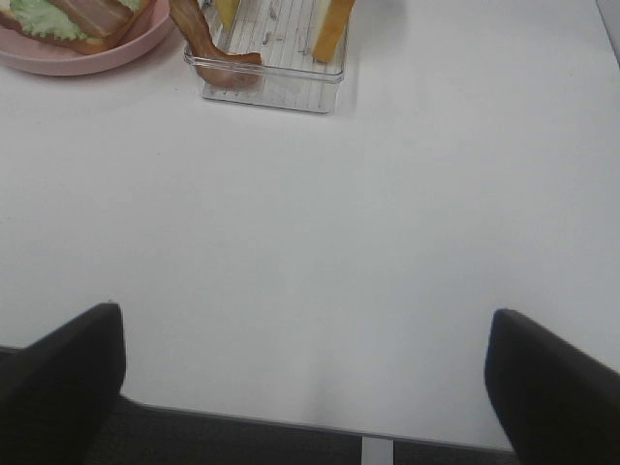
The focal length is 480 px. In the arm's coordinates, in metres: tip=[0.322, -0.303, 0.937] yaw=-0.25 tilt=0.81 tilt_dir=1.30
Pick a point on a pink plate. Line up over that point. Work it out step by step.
Pink plate: at (24, 53)
Spot straight below the gripper: (296, 404)
Gap right in the picture: about -0.245 m
Gap up in the picture: about 0.297 m
Picture right, in the arm's axes = (cos(yaw), sin(yaw)) = (cos(-0.25), sin(-0.25)) = (0.969, -0.247)
Picture up, in the arm's axes = (-sin(yaw), cos(yaw)) = (0.247, 0.969)
Move = gap right * picture right + gap up * picture up = -0.245 * (0.969, -0.247) + 0.297 * (0.247, 0.969) = (-0.164, 0.348) m
Goal = tip + move = (0.322, -0.303) + (-0.164, 0.348) = (0.158, 0.045) m
Distance to move = sqrt((-0.164)^2 + 0.348^2) = 0.385 m
Lined up before moving (within 0.02 m)? 0.385 >= 0.02, so no
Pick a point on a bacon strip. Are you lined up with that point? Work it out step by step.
Bacon strip: at (100, 18)
Spot straight below the gripper: (296, 404)
Gap right in the picture: about -0.177 m
Gap up in the picture: about 0.322 m
Picture right, in the arm's axes = (cos(yaw), sin(yaw)) = (cos(-0.25), sin(-0.25)) = (0.969, -0.247)
Picture up, in the arm's axes = (-sin(yaw), cos(yaw)) = (0.247, 0.969)
Move = gap right * picture right + gap up * picture up = -0.177 * (0.969, -0.247) + 0.322 * (0.247, 0.969) = (-0.092, 0.356) m
Goal = tip + move = (0.322, -0.303) + (-0.092, 0.356) = (0.230, 0.053) m
Distance to move = sqrt((-0.092)^2 + 0.356^2) = 0.368 m
Lined up (within 0.02 m)? 0.368 >= 0.02, so no
